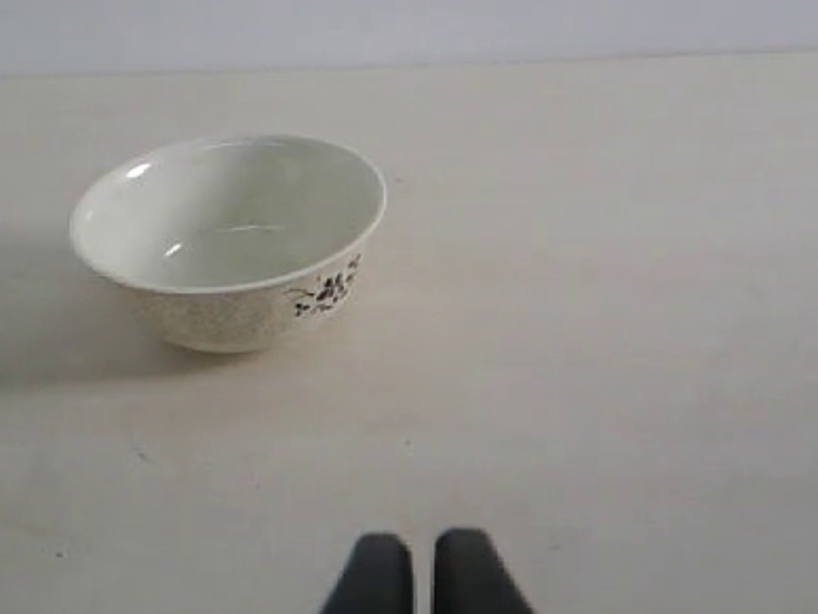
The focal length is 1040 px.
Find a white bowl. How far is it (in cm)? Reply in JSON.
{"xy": [230, 239], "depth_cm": 47.3}
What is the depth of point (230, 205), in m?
0.472
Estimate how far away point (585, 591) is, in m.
0.325
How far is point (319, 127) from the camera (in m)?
0.601
